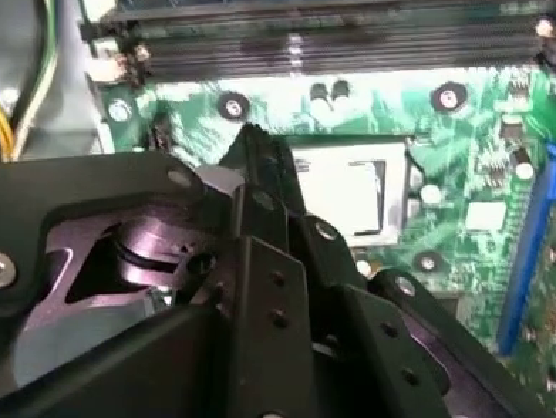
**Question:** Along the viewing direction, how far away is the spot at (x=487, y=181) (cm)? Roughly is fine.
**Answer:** Approx. 22 centimetres

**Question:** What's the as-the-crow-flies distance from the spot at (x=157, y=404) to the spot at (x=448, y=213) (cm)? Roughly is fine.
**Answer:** Approx. 18 centimetres

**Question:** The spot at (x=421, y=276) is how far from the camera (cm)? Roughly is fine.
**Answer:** Approx. 25 centimetres

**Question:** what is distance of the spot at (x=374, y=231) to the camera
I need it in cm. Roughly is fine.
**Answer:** Approx. 23 centimetres

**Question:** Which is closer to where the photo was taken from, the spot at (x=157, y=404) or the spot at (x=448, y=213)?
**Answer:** The spot at (x=157, y=404)

